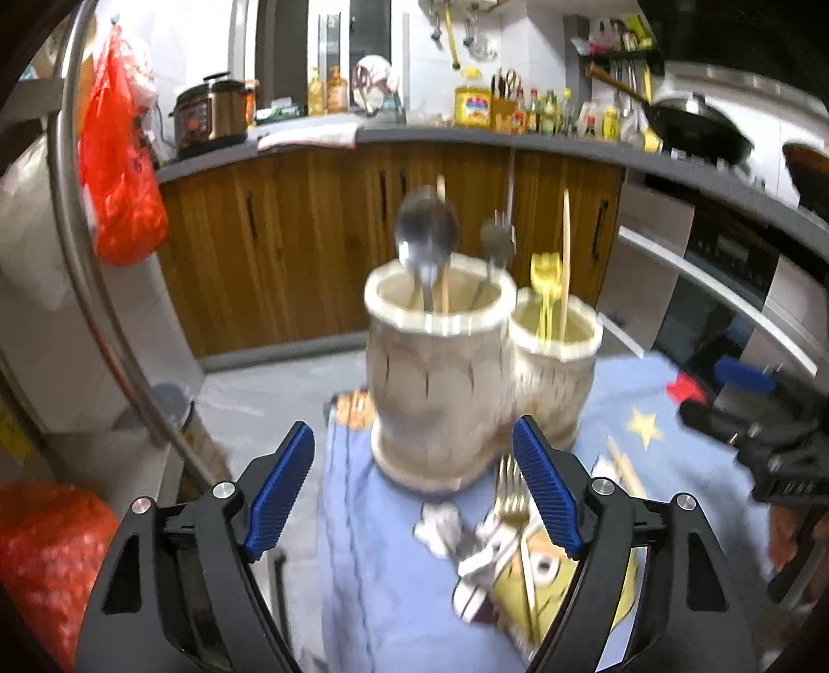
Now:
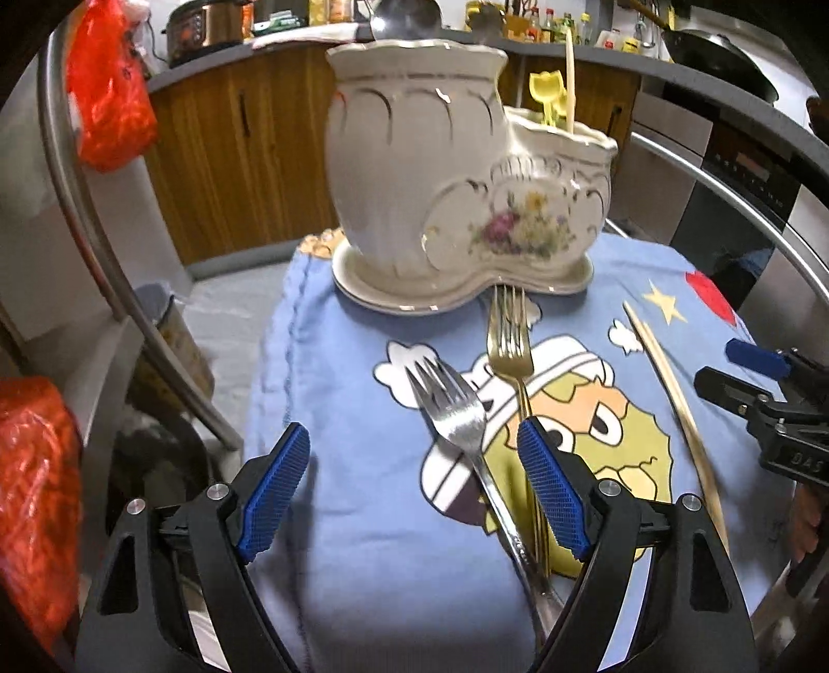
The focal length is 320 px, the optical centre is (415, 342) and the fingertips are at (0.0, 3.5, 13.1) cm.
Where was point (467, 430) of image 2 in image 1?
[482, 571]
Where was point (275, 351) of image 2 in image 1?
[337, 520]
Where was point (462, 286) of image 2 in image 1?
[476, 462]
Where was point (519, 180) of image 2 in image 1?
[521, 395]
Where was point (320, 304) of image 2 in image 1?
[365, 476]
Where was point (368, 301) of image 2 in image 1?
[403, 478]
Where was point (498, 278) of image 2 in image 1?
[503, 450]
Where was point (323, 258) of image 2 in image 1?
[358, 430]
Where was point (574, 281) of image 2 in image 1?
[563, 438]
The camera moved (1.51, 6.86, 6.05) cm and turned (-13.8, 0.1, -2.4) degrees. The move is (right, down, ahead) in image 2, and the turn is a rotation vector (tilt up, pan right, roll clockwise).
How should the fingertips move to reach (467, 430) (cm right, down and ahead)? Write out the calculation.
In image 1: (482, 571)
Lens distortion: too large to triangulate
Depth by eye: about 13.3 cm
Right of the camera = (x - centre x) * depth / focal length = (467 - 415) * 13.3 / 320 = 2.2 cm
Down from the camera = (y - centre y) * depth / focal length = (430 - 342) * 13.3 / 320 = 3.7 cm
Offset = (right, down, depth) - fingertips = (2.2, 3.7, 13.3) - (0.0, 3.5, 13.1) = (2.2, 0.2, 0.2) cm
Between the fingers? maybe
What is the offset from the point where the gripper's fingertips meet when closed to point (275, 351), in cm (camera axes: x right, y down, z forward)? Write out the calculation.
In image 1: (337, 520)
Lens distortion: too large to triangulate
Depth by eye: about 16.3 cm
Right of the camera: about -7.7 cm
Down from the camera: about 0.5 cm
Offset = (right, down, depth) - fingertips = (-7.7, 0.5, 16.3) - (0.0, 3.5, 13.1) = (-7.7, -3.0, 3.2) cm
Between the fingers? no
